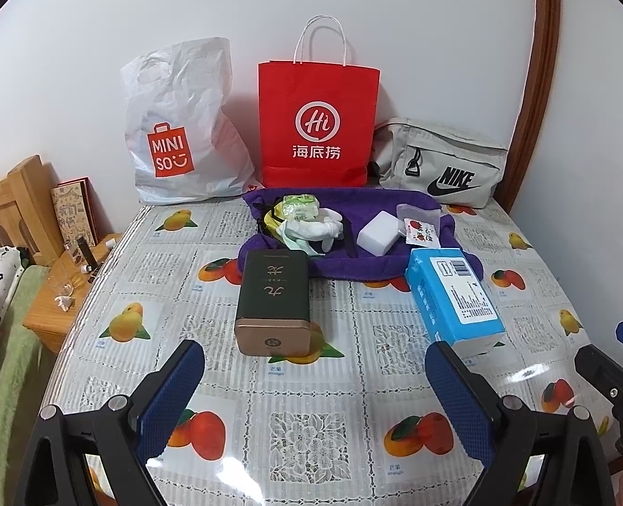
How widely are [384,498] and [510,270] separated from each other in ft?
1.514

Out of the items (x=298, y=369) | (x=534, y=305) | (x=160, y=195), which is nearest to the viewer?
(x=298, y=369)

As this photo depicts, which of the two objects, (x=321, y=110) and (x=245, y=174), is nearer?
(x=321, y=110)

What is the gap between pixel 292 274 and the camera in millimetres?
331

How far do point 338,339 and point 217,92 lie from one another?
43.7cm

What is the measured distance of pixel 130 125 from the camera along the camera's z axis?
0.422m

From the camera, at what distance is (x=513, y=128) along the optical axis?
0.627 metres

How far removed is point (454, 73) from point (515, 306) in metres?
0.571

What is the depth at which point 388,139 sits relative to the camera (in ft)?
1.892

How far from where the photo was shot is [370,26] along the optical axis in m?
0.474

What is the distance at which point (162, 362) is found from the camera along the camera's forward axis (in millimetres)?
288

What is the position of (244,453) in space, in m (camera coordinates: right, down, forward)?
(-0.067, 0.197, 0.221)

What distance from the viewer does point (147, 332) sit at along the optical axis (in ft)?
1.039

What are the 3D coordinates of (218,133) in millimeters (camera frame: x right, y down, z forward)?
(-166, -216, 455)

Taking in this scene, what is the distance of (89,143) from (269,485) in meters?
0.870

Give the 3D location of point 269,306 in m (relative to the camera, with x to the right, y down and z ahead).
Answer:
(-0.045, 0.056, 0.294)

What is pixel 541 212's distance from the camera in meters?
0.610

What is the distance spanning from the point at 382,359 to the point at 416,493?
0.170 metres

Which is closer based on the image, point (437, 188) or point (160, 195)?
point (160, 195)

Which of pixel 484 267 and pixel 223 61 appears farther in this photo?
pixel 484 267

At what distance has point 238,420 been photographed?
0.813 feet

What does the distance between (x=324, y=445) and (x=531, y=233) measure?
815mm

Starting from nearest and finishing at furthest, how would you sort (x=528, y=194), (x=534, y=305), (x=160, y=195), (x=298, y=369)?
(x=298, y=369), (x=534, y=305), (x=160, y=195), (x=528, y=194)
